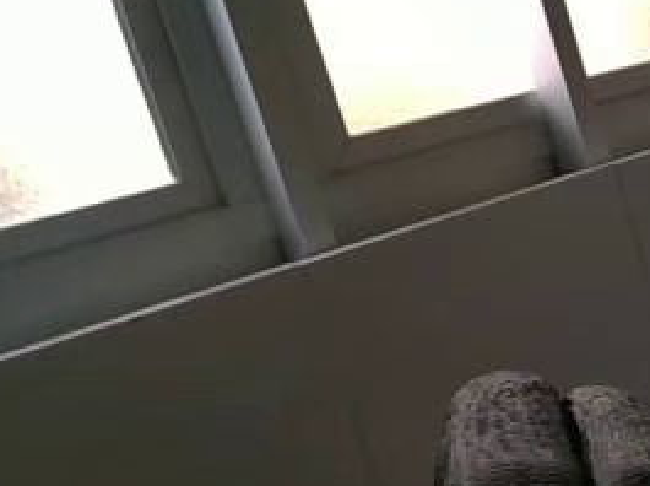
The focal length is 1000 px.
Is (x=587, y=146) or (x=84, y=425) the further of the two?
(x=587, y=146)

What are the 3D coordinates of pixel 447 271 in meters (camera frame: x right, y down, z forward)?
(0.056, 0.013, 0.459)

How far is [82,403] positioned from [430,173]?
23.3cm

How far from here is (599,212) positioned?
503 mm

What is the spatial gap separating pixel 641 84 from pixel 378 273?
0.276 meters

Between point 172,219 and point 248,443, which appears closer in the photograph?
point 248,443

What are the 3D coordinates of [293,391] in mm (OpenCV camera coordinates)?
(-13, 62, 423)

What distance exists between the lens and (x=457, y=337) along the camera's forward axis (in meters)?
0.458

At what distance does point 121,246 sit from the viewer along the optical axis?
0.477 m

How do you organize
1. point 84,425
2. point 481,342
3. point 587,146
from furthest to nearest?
1. point 587,146
2. point 481,342
3. point 84,425

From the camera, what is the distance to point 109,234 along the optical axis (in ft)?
1.560

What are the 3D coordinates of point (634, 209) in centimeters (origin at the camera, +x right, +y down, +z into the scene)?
(16.2, -1.8, 51.3)

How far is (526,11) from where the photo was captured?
587 millimetres

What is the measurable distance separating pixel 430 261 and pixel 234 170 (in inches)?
4.29

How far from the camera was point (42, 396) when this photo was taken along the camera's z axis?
1.266 feet

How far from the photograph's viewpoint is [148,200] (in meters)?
0.485

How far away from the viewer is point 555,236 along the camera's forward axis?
48.8 cm

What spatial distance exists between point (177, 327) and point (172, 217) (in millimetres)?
92

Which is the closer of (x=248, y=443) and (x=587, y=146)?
(x=248, y=443)

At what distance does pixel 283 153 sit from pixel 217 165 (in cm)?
3.2

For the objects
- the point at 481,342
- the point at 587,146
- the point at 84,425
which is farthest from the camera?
the point at 587,146

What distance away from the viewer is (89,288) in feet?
1.538

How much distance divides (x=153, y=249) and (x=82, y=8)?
11.8 cm
